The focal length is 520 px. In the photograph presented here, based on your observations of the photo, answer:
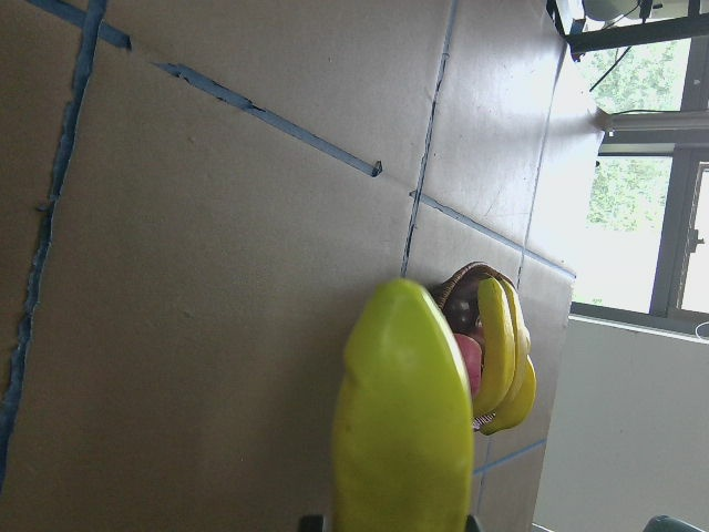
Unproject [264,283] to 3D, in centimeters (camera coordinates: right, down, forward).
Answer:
(-7.6, 1.2, 43.4)

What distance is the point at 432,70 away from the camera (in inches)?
23.77

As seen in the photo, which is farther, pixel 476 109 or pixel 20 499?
pixel 476 109

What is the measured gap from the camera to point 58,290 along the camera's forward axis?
0.995ft

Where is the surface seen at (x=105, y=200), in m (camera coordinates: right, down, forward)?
(-0.154, -0.042, 0.318)

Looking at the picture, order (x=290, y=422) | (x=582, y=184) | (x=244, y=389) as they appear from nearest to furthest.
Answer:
(x=244, y=389)
(x=290, y=422)
(x=582, y=184)

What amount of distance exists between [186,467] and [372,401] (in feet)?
1.044

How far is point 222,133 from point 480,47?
0.453 meters

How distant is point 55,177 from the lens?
0.966 ft

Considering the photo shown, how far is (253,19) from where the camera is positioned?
0.389m

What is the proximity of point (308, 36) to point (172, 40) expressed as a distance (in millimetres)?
135

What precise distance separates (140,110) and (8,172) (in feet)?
0.288

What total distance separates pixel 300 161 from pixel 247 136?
0.204 ft

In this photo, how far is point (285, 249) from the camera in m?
0.449

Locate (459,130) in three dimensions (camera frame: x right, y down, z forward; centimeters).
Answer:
(13.6, -18.1, 67.3)

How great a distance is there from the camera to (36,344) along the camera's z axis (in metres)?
0.297

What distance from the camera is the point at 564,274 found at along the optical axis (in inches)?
45.60

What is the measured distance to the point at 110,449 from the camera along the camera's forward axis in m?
0.343

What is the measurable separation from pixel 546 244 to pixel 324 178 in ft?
2.259

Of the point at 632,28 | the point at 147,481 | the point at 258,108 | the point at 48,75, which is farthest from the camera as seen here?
the point at 632,28

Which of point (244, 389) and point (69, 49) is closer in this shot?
point (69, 49)

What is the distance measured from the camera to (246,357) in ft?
1.407
